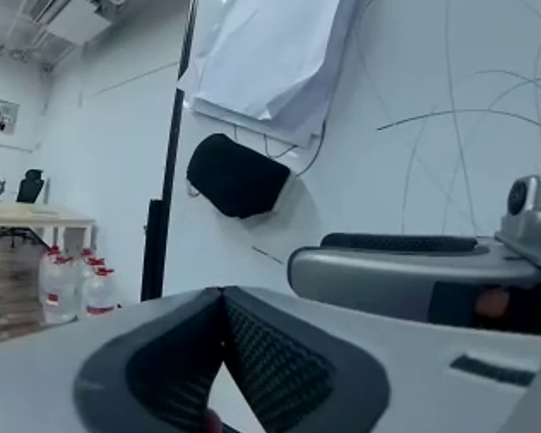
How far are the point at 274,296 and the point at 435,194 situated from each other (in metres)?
0.207

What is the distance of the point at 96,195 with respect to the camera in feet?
6.992

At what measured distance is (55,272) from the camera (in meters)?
1.514

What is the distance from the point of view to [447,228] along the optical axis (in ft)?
0.762

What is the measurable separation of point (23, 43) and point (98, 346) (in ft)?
16.103

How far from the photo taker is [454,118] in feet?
0.727

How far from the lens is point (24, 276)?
1.996 meters

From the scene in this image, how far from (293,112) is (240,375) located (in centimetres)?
26.0

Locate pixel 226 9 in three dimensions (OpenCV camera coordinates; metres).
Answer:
(-0.057, -0.328, 0.325)

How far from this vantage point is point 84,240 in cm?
208.8

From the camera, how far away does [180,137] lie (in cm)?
37.2

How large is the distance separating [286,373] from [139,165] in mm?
2063

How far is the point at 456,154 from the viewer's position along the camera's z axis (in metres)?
0.224

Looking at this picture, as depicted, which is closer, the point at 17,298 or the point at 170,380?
the point at 170,380

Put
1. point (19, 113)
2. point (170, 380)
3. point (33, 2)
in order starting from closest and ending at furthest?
1. point (170, 380)
2. point (33, 2)
3. point (19, 113)

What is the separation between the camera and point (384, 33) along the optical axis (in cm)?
23.9

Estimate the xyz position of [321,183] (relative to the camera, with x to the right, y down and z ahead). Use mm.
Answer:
(55, -34, 283)

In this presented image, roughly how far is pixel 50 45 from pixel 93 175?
2655mm

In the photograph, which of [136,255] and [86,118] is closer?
[136,255]

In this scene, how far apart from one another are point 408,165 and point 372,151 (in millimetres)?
38

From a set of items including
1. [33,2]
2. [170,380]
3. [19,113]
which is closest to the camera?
[170,380]

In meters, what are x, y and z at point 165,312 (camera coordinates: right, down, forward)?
(-0.037, 0.036, 0.089)
